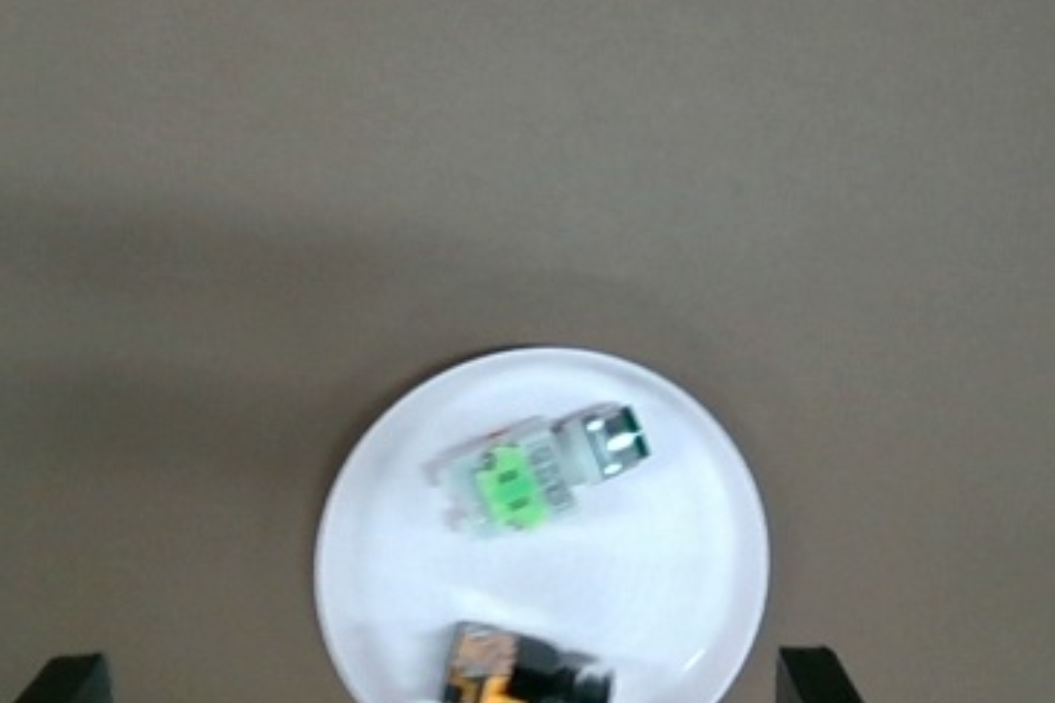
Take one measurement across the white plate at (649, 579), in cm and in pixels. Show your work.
Physical span ≈ 18.6 cm
Edges: (318, 567), (765, 567)
Apparent span = 765 - 318 = 447 px
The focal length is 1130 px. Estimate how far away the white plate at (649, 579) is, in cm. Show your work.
Depth = focal length * physical span / apparent span = 1130 * 18.6 / 447 = 47.0 cm
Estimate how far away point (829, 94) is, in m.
0.470
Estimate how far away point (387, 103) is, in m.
0.459
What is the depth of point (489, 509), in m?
0.449
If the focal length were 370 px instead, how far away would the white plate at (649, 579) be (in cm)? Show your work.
Depth = focal length * physical span / apparent span = 370 * 18.6 / 447 = 15.4 cm
